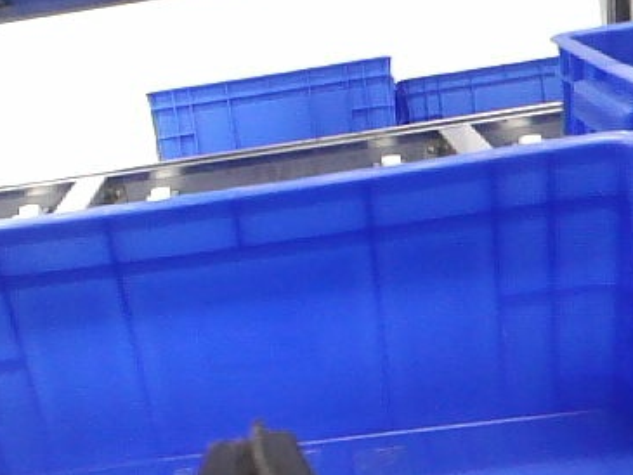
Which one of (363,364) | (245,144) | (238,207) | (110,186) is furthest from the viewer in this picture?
(245,144)

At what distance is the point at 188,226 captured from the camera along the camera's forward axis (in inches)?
17.48

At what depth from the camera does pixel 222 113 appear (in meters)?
1.43

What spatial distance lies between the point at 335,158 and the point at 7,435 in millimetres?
681

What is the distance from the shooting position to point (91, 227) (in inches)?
17.43

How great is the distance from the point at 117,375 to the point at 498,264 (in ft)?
0.72

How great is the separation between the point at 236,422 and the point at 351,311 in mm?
95

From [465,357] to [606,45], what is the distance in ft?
1.27

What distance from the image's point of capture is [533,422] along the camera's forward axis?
48.9 centimetres

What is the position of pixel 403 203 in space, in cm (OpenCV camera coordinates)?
(4.5, -1.7, 44.6)

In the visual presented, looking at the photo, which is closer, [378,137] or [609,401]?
[609,401]

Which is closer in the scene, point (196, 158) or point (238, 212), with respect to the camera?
point (238, 212)

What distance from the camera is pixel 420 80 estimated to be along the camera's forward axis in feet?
5.64

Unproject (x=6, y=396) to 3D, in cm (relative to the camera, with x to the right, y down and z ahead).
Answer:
(-17.8, 9.1, 47.3)

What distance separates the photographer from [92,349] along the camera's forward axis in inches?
18.34

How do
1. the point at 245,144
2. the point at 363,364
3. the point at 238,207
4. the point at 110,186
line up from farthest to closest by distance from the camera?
the point at 245,144
the point at 110,186
the point at 363,364
the point at 238,207

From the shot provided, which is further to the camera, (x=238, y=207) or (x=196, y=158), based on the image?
(x=196, y=158)

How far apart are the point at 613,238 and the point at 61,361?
0.996ft

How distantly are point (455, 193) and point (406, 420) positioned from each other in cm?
13.6

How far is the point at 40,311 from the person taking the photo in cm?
45.7

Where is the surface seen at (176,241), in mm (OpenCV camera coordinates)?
(-75, 2, 447)

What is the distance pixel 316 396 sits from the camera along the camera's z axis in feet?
1.58

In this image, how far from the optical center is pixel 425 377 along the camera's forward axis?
1.575ft
